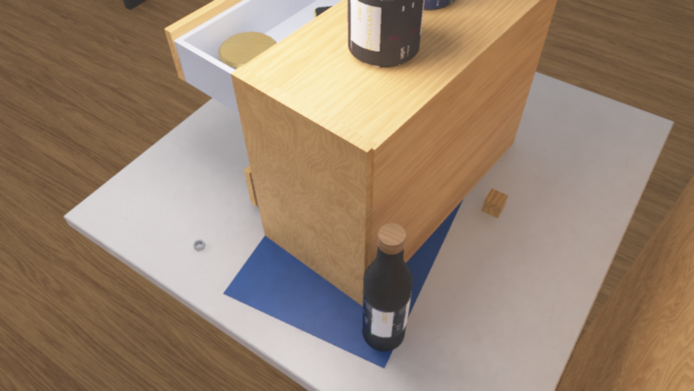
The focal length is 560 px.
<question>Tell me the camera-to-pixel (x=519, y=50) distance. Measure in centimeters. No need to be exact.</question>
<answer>78</answer>
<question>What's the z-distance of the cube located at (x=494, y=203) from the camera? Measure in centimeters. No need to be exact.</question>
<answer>89</answer>
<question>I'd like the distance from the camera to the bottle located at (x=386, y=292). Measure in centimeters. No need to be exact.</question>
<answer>65</answer>
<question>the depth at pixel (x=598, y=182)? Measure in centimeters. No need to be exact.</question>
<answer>96</answer>
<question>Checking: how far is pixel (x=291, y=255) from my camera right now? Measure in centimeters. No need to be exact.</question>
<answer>87</answer>
